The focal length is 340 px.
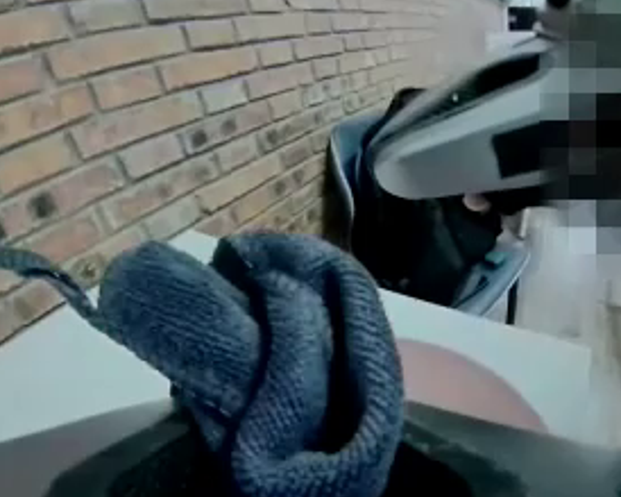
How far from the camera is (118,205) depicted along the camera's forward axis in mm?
486

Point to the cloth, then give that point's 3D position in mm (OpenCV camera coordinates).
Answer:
(279,357), at (-6, 23, 72)

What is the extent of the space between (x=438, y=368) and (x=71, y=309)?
0.484 metres

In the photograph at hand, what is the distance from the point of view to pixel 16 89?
0.323m

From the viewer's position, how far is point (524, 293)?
1.402 meters

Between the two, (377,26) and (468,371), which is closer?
(468,371)

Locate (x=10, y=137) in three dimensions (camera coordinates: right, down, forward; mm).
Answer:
(-384, -142, 333)

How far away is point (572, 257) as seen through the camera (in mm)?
1547

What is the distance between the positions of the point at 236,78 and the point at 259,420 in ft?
2.220

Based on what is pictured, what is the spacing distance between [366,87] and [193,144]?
0.677 meters

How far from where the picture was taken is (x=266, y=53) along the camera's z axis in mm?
664

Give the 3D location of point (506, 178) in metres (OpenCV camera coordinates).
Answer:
(0.073, -0.025, 0.119)

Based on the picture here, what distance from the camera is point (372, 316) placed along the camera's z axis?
0.079 m

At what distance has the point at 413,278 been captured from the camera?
0.842 m

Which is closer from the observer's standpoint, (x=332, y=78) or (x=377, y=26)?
(x=332, y=78)

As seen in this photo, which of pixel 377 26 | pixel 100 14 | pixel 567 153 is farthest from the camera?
pixel 377 26

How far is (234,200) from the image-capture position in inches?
26.92

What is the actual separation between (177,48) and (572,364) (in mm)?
676
